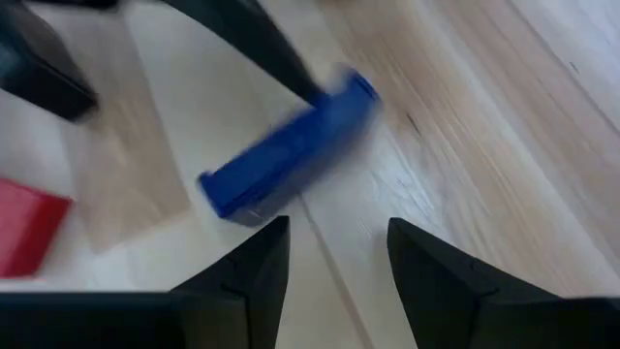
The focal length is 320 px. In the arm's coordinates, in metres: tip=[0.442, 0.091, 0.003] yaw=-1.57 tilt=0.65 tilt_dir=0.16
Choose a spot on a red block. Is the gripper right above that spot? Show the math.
Red block: at (33, 209)
Spot straight below the gripper: (341, 233)
Gap right in the image ≈ -0.119 m
Gap up in the image ≈ 0.008 m
Image right, in the arm's axes = (cos(yaw), sin(yaw)) = (cos(-1.57), sin(-1.57)) = (0.001, -1.000)
Image up, in the arm's axes = (-sin(yaw), cos(yaw)) = (1.000, 0.001)
Move = gap right × image right + gap up × image up = -0.119 × (0.001, -1.000) + 0.008 × (1.000, 0.001) = (0.008, 0.119) m
New position = tip + move = (0.442, 0.091) + (0.008, 0.119) = (0.450, 0.210) m
Length of the move = √(0.008² + 0.119²) = 0.119 m
Lined up (within 0.02 m)? 0.119 ≥ 0.02, so no
